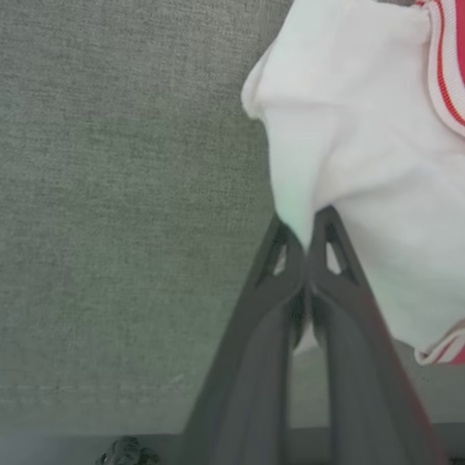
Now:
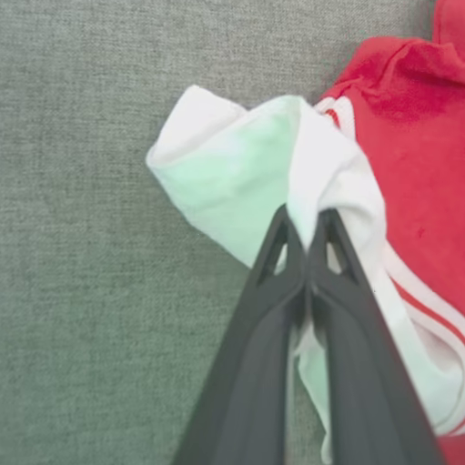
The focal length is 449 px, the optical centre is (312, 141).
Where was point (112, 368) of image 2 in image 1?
[264, 162]
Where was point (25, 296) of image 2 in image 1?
[203, 86]
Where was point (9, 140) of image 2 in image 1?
out of view
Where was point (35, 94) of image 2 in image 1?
out of view
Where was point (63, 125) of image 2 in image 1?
out of view
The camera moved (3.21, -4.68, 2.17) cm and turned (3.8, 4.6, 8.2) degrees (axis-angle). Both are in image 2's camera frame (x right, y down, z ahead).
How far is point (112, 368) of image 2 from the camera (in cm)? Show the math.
Same point in image 1: (264, 162)
Lens distortion: small
Without the rotation = (264, 162) rotated by (-3.8, -4.6, -8.2) degrees = (233, 202)
Shift in y = 202 − 368 = -166 px
Pixels from centre = 202 − 141 = 61 px
Depth = (focal length × move down − pixels from centre × move ahead) / shift = (449 × (-4.68) − 61 × 2.17) / (-166) = (-2101.32 − 132.37) / (-166) = -2233.69 / (-166) = 13.5 cm
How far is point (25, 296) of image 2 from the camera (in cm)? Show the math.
Same point in image 1: (203, 86)
Lens distortion: too large to triangulate
Estimated depth ≈ 12.6 cm
